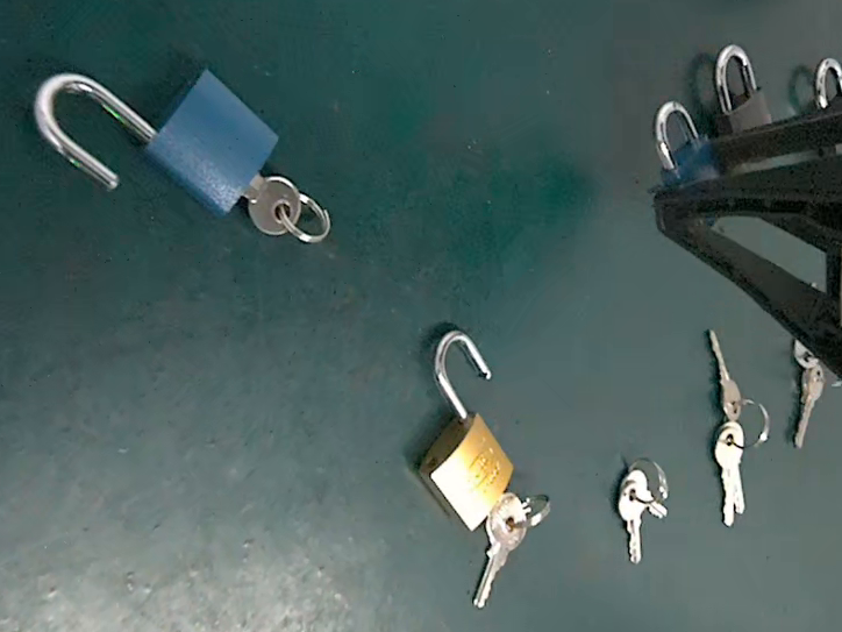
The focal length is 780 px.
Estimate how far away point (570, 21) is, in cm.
28.4
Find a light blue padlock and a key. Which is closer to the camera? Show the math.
Light blue padlock: pixel (212, 142), depth ≈ 19.0 cm
Key: pixel (732, 428), depth ≈ 33.9 cm
Depths: 19.0 < 33.9
Closer: light blue padlock
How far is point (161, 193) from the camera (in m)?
0.193
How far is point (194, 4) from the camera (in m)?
0.199
